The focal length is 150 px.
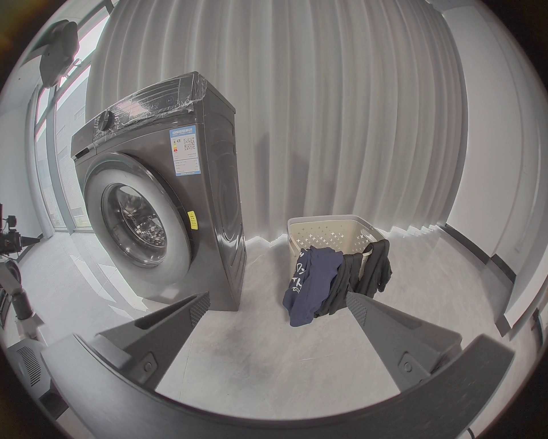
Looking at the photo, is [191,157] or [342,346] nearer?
[191,157]

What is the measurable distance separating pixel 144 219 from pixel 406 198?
1.721 metres

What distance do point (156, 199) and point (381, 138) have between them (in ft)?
3.969

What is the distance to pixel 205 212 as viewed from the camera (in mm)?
362

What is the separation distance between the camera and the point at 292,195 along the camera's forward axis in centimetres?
98.6

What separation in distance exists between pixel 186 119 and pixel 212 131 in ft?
0.293

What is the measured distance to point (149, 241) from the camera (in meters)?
0.479

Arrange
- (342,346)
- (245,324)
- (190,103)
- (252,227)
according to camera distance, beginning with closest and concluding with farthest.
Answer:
(190,103)
(342,346)
(245,324)
(252,227)

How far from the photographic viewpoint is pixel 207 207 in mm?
356

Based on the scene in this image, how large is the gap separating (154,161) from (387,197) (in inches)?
53.63

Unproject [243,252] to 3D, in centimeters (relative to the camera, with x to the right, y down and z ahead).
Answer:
(-17.3, 18.8, 81.5)

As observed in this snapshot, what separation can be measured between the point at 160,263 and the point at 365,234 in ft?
2.780

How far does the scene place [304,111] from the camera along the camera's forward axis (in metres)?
0.711

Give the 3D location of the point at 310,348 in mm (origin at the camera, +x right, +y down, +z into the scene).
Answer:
(143, 503, 455)

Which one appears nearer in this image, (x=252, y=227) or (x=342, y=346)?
(x=342, y=346)

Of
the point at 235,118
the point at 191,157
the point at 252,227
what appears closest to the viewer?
the point at 191,157

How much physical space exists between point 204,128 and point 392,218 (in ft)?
4.688

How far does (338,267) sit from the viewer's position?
45.7 cm

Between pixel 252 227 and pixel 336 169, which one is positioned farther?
pixel 252 227

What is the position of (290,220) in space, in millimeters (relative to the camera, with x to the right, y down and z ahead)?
(72, 4, 646)

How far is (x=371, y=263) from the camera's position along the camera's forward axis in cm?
48.1

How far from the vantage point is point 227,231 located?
1.655ft

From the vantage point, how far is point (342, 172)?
86.3 centimetres
